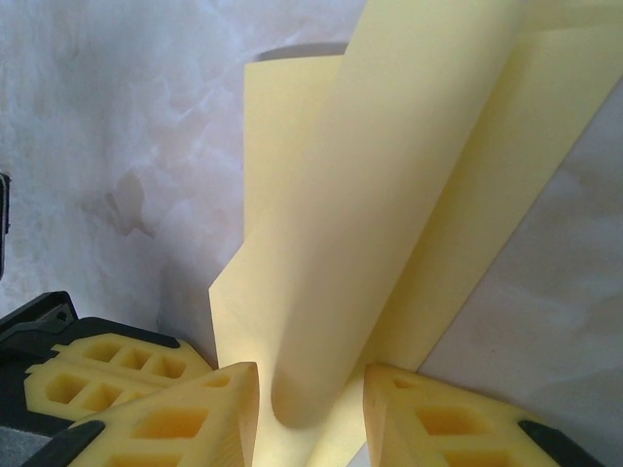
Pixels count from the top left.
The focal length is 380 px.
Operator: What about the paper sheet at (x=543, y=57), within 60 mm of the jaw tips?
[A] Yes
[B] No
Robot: B
